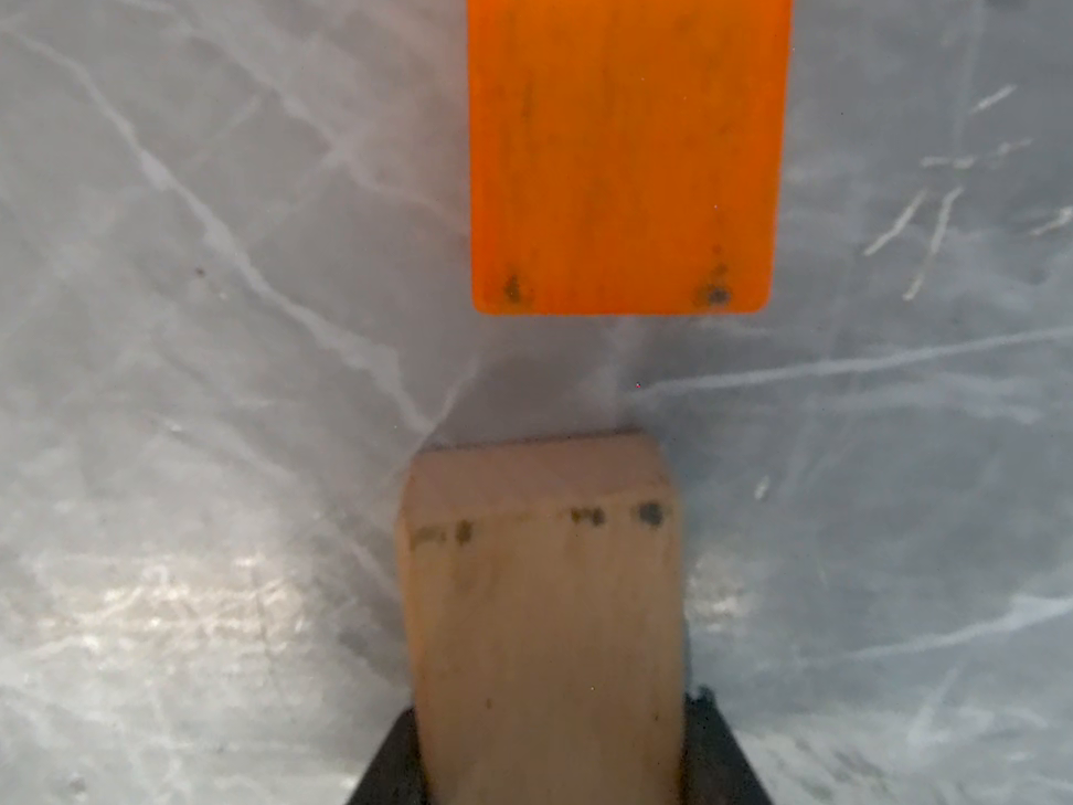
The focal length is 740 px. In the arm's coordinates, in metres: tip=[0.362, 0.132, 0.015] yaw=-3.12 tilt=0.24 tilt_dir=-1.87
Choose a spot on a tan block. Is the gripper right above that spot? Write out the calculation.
Tan block: pixel (545, 593)
Going straight down, the gripper lands at: (566, 746)
Error right in the picture ≈ -0.003 m
Error up in the picture ≈ 0.029 m
Picture right, in the arm's axes = (cos(yaw), sin(yaw)) = (cos(-3.12), sin(-3.12)) = (-1.000, -0.022)
Picture up, in the arm's axes = (-sin(yaw), cos(yaw)) = (0.022, -1.000)
Move = error right * picture right + error up * picture up = -0.003 * (-1.000, -0.022) + 0.029 * (0.022, -1.000) = (0.004, -0.029) m
Target = tip + move = (0.362, 0.132) + (0.004, -0.029) = (0.366, 0.103) m
Distance to move = sqrt(0.004^2 + (-0.029)^2) = 0.029 m
Lined up (within 0.02 m)? 0.029 >= 0.02, so no
